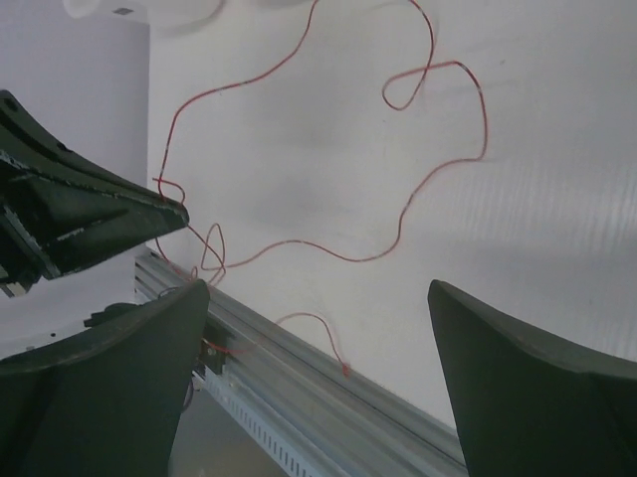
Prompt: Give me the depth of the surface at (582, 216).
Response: The depth is 8.6 inches.

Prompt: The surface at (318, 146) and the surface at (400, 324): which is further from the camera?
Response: Farther: the surface at (318, 146)

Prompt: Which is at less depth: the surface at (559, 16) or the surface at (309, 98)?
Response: The nearer one is the surface at (559, 16).

